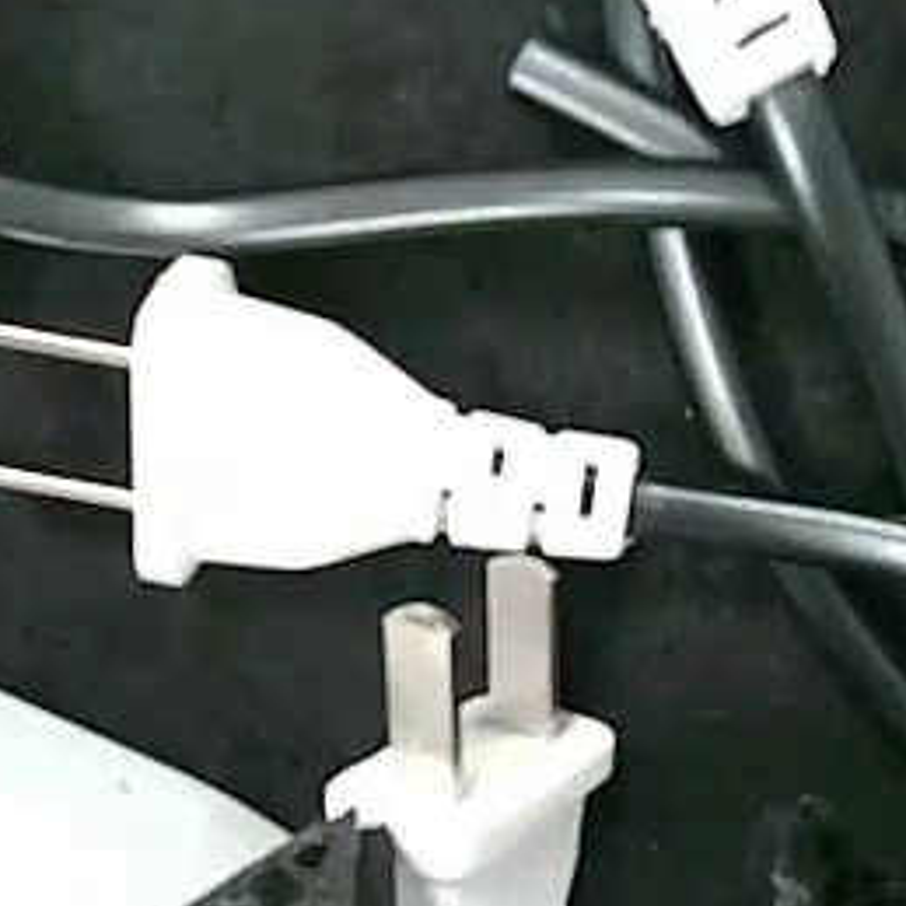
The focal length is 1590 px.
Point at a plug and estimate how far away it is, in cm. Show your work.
Pixel: (484, 785)
Edges: (332, 780), (577, 837)
Apparent size = √((577 - 332)² + (837 - 780)²) = 252 px
Physical size ≈ 2.1 cm
Distance from the camera = focal length × physical size / apparent size = 1590 × 2.1 / 252 = 13.2 cm
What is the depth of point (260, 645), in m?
0.14
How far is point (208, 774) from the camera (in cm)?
14.2
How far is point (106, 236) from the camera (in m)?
0.12
